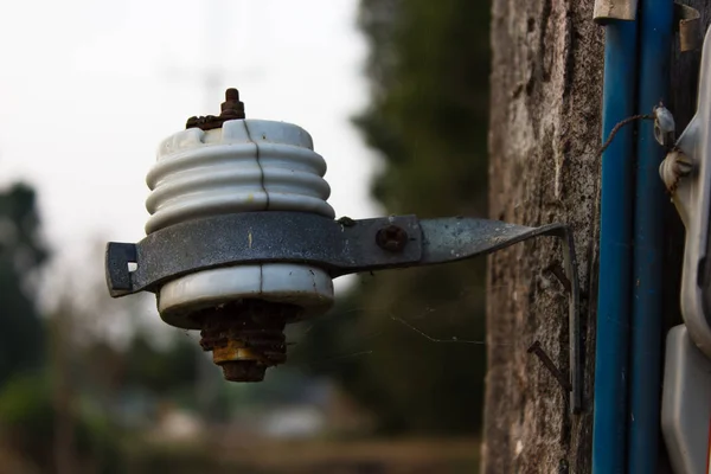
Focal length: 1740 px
**Determine the distance from the ribbed porcelain insulator near (238, 189) to the metal mounting bracket near (330, 251).
A) 49 millimetres
B) 86 millimetres**
A

**Depth of the rusty bolt near (225, 114) from the viewer?
A) 377 millimetres
B) 776 millimetres**
B

**Give the depth of the metal mounting bracket relative to the camera.
A) 1390 millimetres
B) 753 millimetres
C) 2567 millimetres
D) 407 millimetres**
B

